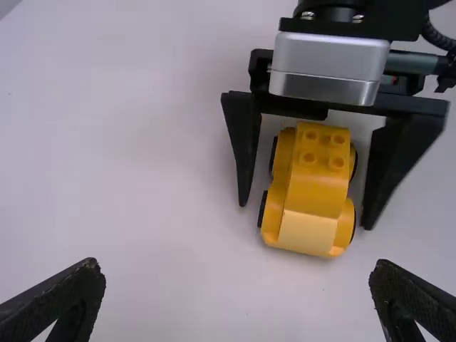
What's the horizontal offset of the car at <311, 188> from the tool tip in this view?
44 mm to the right
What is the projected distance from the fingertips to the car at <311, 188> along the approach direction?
71 mm
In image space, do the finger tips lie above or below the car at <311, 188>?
below
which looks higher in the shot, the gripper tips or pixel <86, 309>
the gripper tips
